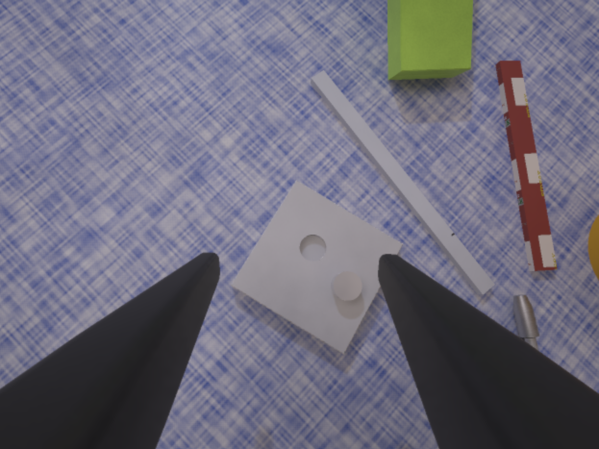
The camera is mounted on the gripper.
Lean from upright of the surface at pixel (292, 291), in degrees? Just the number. 90
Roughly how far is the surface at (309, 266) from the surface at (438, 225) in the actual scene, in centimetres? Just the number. 8.0
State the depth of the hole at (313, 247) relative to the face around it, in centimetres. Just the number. 0.4
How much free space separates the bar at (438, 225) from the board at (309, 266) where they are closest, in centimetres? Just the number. 2.0
